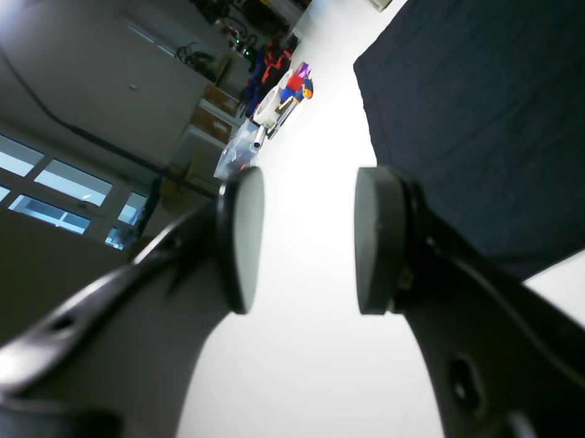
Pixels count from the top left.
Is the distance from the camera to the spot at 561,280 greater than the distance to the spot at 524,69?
no
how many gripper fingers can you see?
two fingers
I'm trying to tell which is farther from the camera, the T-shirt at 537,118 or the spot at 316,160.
the spot at 316,160
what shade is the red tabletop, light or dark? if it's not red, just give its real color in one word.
white
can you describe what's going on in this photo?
two black gripper fingers reach over a white table with a dark piece of cloth spread on it. some colorful small items sit near the table's far edge, and the room behind has windows on the left.
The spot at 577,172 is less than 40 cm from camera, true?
yes
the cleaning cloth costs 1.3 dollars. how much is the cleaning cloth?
1.3 dollars
